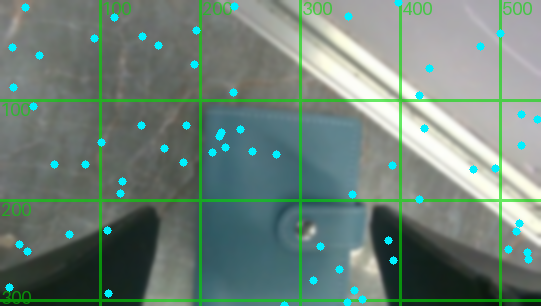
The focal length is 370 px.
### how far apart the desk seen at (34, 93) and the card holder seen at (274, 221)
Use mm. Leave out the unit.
125

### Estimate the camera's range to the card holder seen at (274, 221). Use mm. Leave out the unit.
168

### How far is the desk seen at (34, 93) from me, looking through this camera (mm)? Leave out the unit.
170

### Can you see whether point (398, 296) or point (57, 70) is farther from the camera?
point (57, 70)

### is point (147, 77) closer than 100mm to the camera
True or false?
False.

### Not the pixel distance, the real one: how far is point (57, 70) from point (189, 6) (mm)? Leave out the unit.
68

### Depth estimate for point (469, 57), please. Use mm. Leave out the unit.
187

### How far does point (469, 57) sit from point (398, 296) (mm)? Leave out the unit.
130

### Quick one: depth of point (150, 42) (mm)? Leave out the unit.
178

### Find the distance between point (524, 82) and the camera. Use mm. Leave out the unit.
179

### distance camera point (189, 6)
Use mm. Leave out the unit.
181

